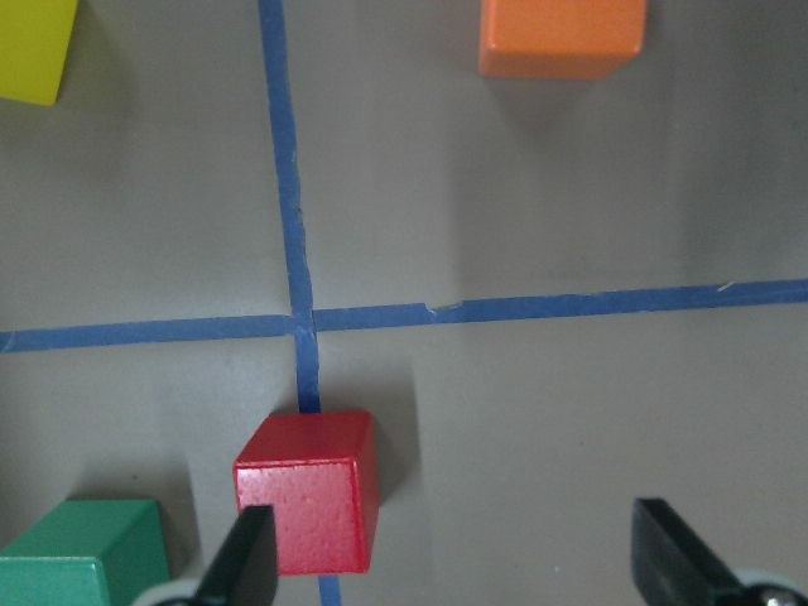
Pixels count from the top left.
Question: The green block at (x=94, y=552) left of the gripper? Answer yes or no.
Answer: Yes.

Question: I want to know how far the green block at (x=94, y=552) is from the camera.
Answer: 239 mm.

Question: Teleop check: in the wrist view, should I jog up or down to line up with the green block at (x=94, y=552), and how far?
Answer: 53 mm down.

